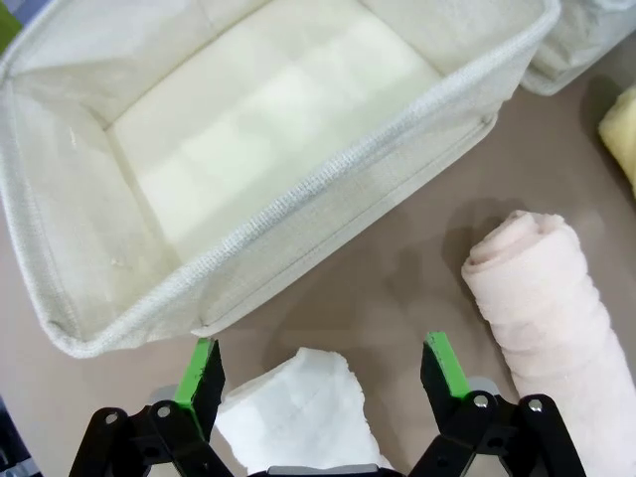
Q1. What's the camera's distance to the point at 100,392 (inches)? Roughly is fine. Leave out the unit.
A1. 10

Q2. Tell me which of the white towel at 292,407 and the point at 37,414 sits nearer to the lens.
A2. white towel at 292,407

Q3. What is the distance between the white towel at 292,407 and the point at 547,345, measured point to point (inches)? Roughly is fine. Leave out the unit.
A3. 6

